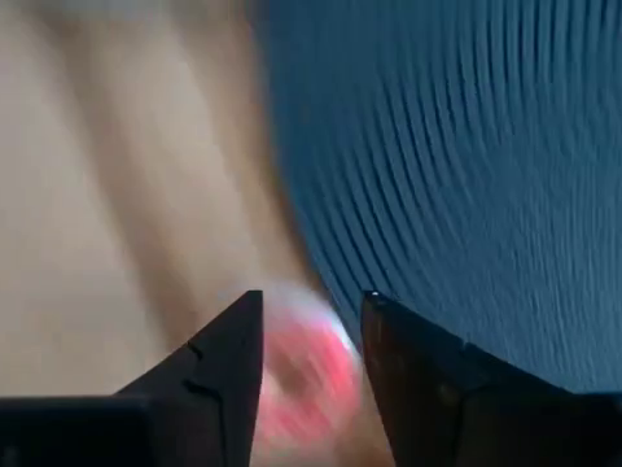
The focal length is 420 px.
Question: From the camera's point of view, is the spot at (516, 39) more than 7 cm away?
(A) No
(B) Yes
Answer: (B)

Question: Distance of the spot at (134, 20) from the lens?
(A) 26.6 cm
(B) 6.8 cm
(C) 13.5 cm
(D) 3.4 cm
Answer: (C)

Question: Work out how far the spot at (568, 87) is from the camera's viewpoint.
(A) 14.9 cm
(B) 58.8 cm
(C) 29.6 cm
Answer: (A)

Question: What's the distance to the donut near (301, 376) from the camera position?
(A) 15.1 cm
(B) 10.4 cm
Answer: (A)

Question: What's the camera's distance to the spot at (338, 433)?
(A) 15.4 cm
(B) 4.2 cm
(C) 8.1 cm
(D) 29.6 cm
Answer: (A)

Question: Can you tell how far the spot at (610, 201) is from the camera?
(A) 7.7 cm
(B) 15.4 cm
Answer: (B)

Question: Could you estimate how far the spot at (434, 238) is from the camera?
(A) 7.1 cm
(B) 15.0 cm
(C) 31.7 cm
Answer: (B)

